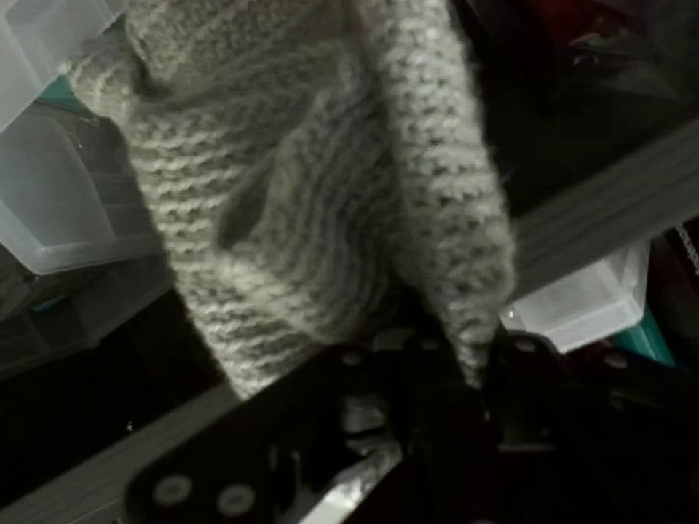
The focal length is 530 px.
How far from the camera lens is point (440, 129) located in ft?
0.40

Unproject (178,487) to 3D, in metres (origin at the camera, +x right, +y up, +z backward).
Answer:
(-0.026, -0.035, -0.082)

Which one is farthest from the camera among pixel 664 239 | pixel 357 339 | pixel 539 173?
pixel 539 173

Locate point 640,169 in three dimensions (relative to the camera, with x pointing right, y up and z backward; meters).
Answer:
(0.086, 0.027, -0.158)

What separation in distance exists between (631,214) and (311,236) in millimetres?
98

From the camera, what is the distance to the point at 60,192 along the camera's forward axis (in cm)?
34.9

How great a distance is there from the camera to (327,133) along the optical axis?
0.440 feet

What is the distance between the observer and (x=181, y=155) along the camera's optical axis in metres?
0.14

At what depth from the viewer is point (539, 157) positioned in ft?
1.60

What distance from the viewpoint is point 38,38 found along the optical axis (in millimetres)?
268

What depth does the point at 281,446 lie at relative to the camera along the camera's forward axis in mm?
93

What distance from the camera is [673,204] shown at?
0.16m

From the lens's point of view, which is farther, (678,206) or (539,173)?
(539,173)

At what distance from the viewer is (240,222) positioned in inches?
5.52

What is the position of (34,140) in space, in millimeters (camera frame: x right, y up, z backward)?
(-205, 79, -348)

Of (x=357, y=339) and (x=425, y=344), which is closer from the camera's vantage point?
(x=425, y=344)

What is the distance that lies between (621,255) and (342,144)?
4.31 inches

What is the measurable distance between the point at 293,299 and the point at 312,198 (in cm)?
2.7

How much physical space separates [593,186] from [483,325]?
6.8cm

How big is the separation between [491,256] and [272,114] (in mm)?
69

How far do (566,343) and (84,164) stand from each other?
341 mm

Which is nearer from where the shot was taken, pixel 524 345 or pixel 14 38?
pixel 524 345

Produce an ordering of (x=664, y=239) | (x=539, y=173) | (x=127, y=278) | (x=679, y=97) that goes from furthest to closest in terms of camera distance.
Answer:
1. (x=127, y=278)
2. (x=539, y=173)
3. (x=664, y=239)
4. (x=679, y=97)
